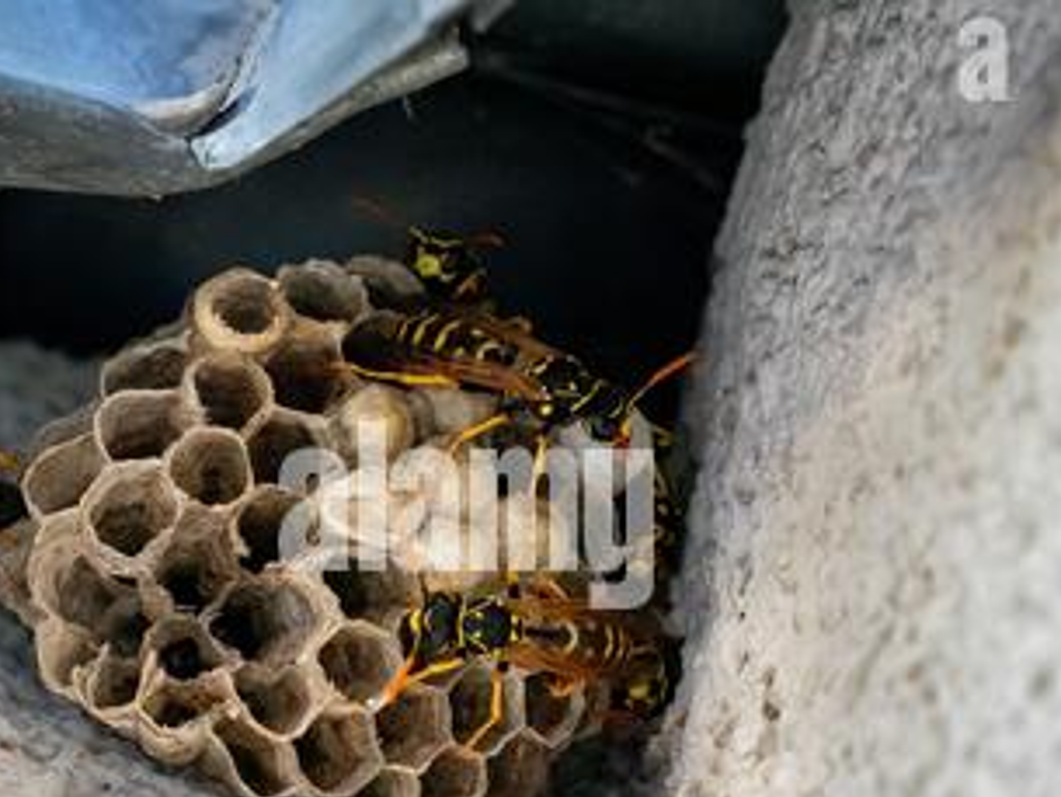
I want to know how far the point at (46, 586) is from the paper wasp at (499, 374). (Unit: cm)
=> ~2.7 cm
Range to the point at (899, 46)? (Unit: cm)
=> ~17.3 cm
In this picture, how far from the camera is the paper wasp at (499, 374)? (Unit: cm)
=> ~18.5 cm
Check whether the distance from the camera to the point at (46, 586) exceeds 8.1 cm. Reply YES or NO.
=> YES
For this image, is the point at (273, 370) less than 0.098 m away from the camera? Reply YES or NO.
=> NO
